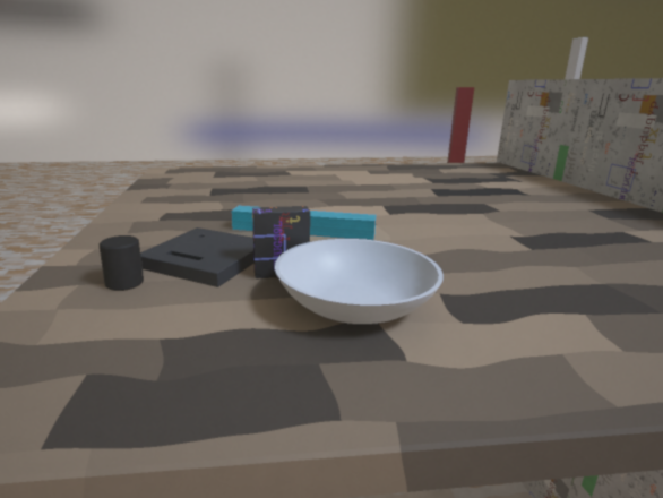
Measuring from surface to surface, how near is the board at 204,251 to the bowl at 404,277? 54 millimeters
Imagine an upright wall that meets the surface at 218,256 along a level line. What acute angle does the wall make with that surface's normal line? 0 degrees
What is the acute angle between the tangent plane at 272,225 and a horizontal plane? 90 degrees
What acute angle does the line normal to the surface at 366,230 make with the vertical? 90 degrees
